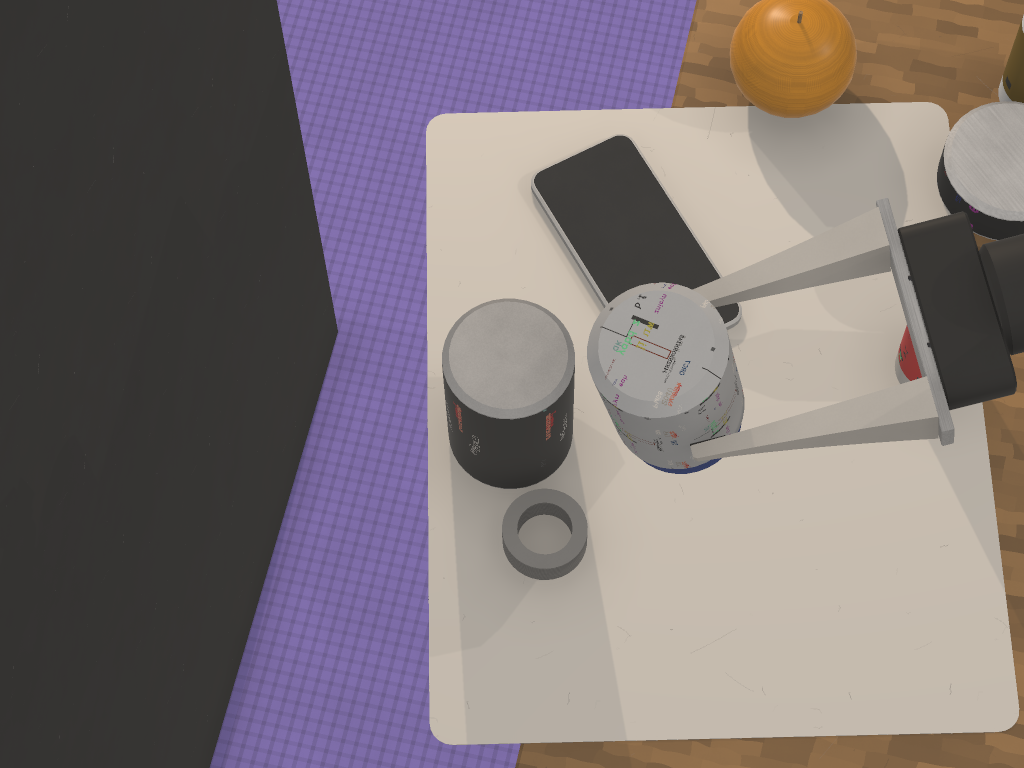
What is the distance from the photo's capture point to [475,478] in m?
1.32

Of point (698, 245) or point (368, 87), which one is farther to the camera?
point (368, 87)

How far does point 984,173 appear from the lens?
1.37m

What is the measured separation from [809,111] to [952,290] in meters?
0.38

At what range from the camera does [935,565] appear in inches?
51.16

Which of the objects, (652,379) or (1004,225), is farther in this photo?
(1004,225)

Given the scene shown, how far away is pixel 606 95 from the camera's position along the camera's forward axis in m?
2.38

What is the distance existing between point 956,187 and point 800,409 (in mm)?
170

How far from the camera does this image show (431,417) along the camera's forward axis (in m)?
1.34

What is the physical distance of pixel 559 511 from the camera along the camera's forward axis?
4.278ft

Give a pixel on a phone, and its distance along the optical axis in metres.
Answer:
(623, 223), 1.388 metres

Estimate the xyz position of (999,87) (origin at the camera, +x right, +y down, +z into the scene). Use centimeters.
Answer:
(31.2, -19.0, 143.3)

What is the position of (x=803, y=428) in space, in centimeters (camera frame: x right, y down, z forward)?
(13.4, 2.1, 103.0)

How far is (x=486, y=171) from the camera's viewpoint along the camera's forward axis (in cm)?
141.4

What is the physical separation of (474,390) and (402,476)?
3.210ft

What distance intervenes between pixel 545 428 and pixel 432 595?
0.409ft

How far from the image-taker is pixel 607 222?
1388 mm
